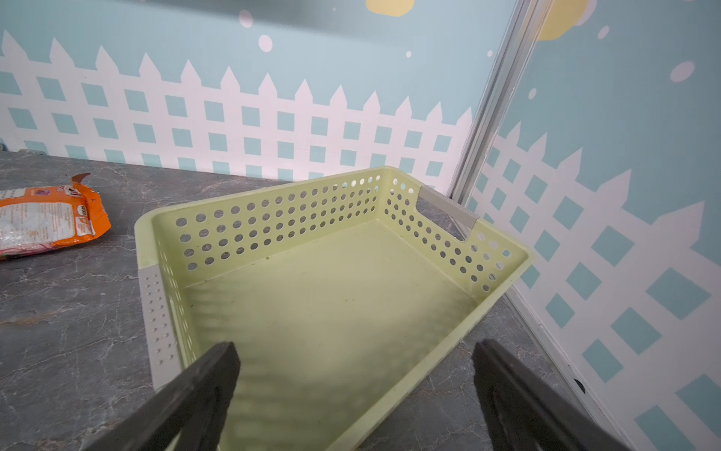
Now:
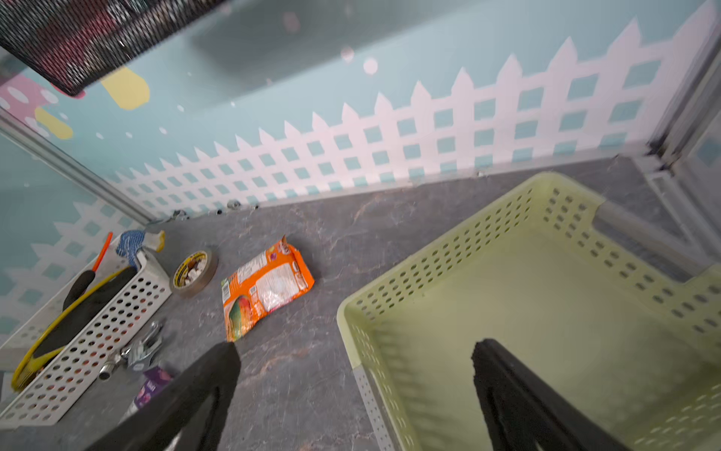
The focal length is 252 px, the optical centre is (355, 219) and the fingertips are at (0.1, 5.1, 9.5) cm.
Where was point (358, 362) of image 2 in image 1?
[153, 262]
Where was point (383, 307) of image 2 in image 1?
[210, 252]
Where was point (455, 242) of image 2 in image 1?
[301, 199]
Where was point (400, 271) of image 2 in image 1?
[233, 203]
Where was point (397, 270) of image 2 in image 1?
[231, 198]
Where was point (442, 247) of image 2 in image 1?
[287, 197]
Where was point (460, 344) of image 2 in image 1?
[291, 301]
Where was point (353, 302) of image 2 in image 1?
[170, 216]
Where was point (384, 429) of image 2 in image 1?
[167, 327]
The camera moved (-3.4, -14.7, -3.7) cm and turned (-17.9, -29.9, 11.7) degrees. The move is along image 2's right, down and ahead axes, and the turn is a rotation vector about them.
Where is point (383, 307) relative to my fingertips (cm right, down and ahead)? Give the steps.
Same point in image 1: (210, 252)
Lens distortion: small
Corrected for the turn = (210, 252) rotated by (17.9, 29.9, -11.7) degrees = (356, 185)
Disparity in y = 185 - 307 = -122 px
Pixels from centre = 185 - 219 = -34 px
Depth = (focal length · move down - pixels from centre · move ahead) / disparity = (252 · (-14.7) - (-34) · (-3.7)) / (-122) = (-3704.4 - 125.8) / (-122) = -3830.2 / (-122) = 31.4 cm
Right of the camera ≈ 3.5 cm
Down from the camera ≈ 10.2 cm
Offset = (right, down, depth) - fingertips = (3.5, 10.2, 31.4) - (0.1, 5.1, 9.5) = (3.4, 5.1, 21.9) cm
Between the fingers? no
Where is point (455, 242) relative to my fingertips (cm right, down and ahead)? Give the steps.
Same point in image 1: (301, 199)
Lens distortion: small
Corrected for the turn = (301, 199) rotated by (17.9, 29.9, -11.7) degrees = (425, 111)
Disparity in y = 111 - 242 = -131 px
Pixels from centre = 111 - 219 = -108 px
Depth = (focal length · move down - pixels from centre · move ahead) / disparity = (252 · (-14.7) - (-108) · (-3.7)) / (-131) = (-3704.4 - 399.6) / (-131) = -4104 / (-131) = 31.3 cm
Right of the camera ≈ 12.4 cm
Down from the camera ≈ 2.7 cm
Offset = (right, down, depth) - fingertips = (12.4, 2.7, 31.3) - (0.1, 5.1, 9.5) = (12.3, -2.4, 21.8) cm
Between the fingers? no
